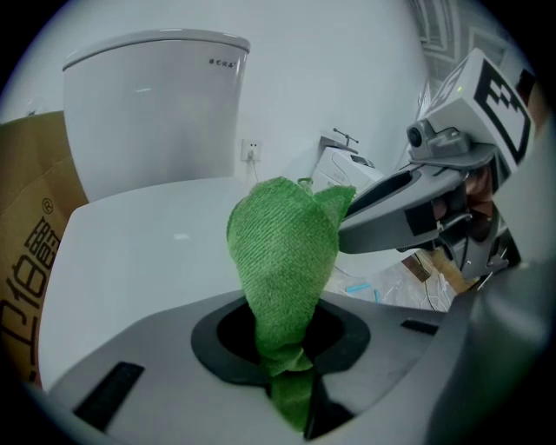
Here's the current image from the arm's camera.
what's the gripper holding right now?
a green cloth

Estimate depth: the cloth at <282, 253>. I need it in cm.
about 6 cm

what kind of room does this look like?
It looks like a bathroom with white walls and a white toilet.

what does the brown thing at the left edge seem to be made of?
It seems to be made of cardboard.

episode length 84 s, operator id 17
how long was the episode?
The episode was 84 s long.

